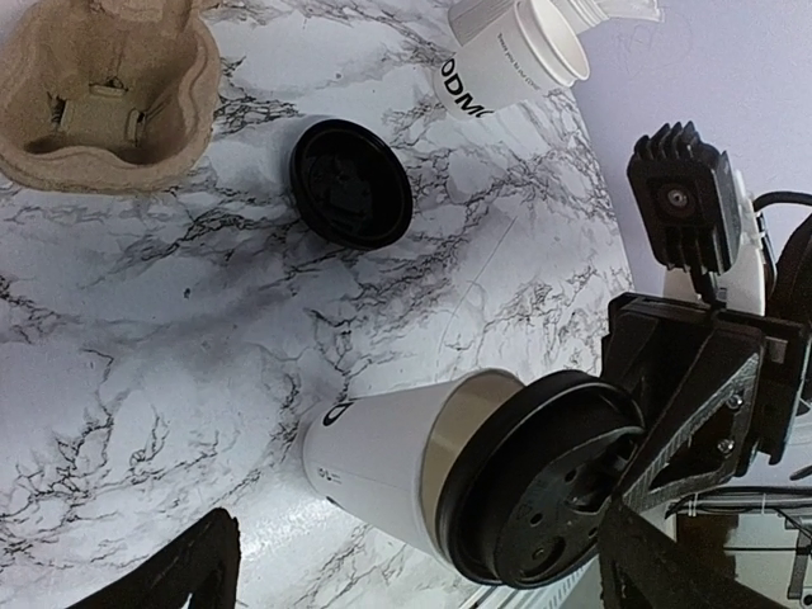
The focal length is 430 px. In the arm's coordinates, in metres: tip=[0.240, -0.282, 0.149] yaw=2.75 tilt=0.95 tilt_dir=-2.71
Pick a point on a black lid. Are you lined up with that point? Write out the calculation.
Black lid: pixel (348, 178)
Going straight down, the gripper lands at: (226, 463)
Gap right in the picture ≈ 0.070 m
Gap up in the picture ≈ 0.178 m
Picture right, in the arm's axes = (cos(yaw), sin(yaw)) = (cos(2.75), sin(2.75)) = (-0.924, 0.382)
Picture up, in the arm's axes = (-sin(yaw), cos(yaw)) = (-0.382, -0.924)
Move = gap right × picture right + gap up × picture up = 0.070 × (-0.924, 0.382) + 0.178 × (-0.382, -0.924) = (-0.133, -0.138) m
Goal = tip + move = (0.240, -0.282) + (-0.133, -0.138) = (0.107, -0.420) m
Length of the move = √((-0.133)² + (-0.138)²) = 0.192 m
Lined up (within 0.02 m)? 0.192 ≥ 0.02, so no
